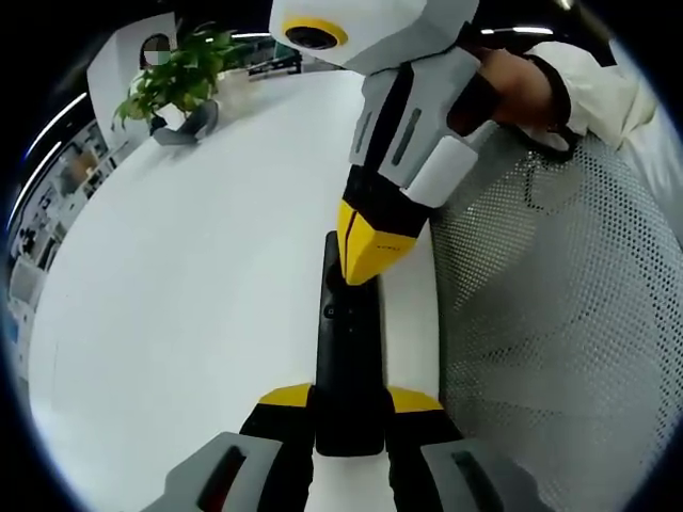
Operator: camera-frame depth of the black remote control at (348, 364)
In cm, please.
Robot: 12.4 centimeters or so.
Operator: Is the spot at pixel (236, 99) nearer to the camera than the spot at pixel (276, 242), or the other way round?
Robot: The spot at pixel (276, 242) sits closer.
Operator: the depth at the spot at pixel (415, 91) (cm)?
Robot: 6.5 centimeters, roughly.
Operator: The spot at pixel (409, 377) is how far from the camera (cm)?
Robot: Maybe 12.8 centimeters.
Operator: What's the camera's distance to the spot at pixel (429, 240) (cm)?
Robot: Depth: 18.6 centimeters.
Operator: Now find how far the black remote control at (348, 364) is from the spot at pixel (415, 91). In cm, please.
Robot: Around 14.0 centimeters.
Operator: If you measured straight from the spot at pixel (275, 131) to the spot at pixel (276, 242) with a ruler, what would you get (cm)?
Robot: Around 27.9 centimeters, point to point.
